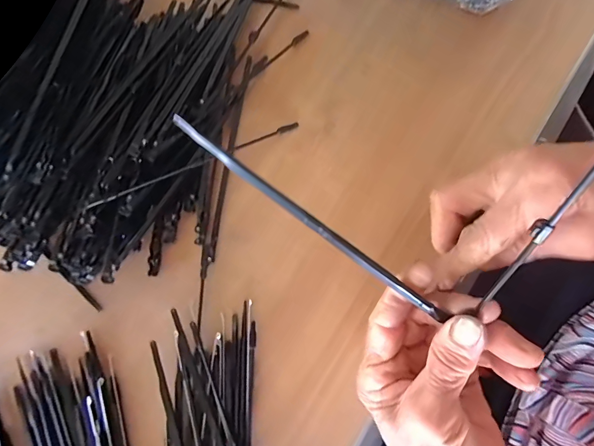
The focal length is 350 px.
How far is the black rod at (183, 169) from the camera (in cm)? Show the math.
Opposite edges: (86, 207), (299, 124)
True size ≈ 18.3 cm
Size in the image = √((299 − 86)² + (207 − 124)²) = 229 px
Distance = focal length × true size ÷ size in the image = 350 × 18.3 ÷ 229 = 28.0 cm
